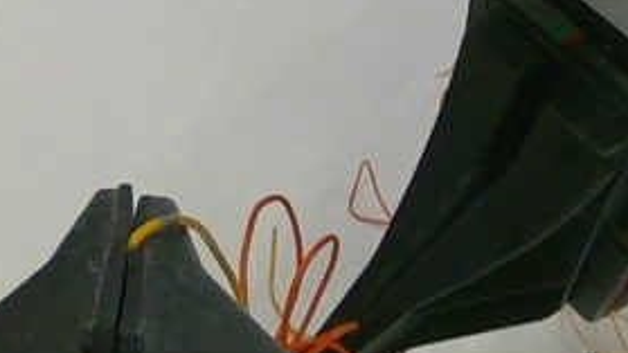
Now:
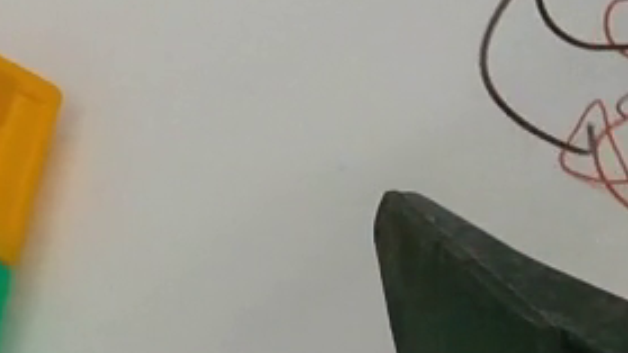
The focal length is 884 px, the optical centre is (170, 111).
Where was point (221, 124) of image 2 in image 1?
[49, 235]
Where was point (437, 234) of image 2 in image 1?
on the gripper
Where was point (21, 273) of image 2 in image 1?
out of view
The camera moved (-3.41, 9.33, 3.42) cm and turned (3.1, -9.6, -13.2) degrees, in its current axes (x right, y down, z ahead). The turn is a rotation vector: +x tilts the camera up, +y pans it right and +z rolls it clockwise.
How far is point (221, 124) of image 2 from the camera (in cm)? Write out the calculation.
Match in image 1: (49, 235)
Lens distortion: small
Corrected for the turn = (49, 235) rotated by (-3.1, 9.6, 13.2) degrees = (166, 268)
Disparity in y = 268 − 124 = 144 px
Pixels from centre = 268 − 111 = 157 px
Depth = (focal length × move down − pixels from centre × move ahead) / disparity = (884 × 9.33 − 157 × 3.42) / 144 = (8247.72 − 536.94) / 144 = 7710.78 / 144 = 53.5 cm
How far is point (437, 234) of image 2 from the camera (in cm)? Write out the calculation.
Match in image 1: it moves with the camera, so can't triangulate
Estimated depth ≈ 12.0 cm
